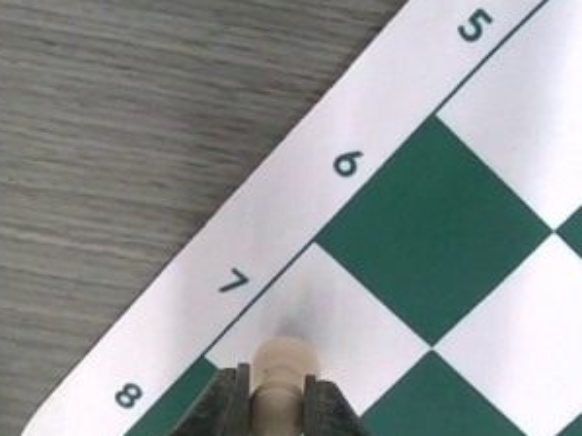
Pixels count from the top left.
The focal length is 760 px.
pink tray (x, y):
Not in the image
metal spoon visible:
0
pixel column 501, row 382 depth (from camera):
6.7 inches
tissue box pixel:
No tissue box visible
viewer distance to pixel column 47, row 343:
6.9 inches
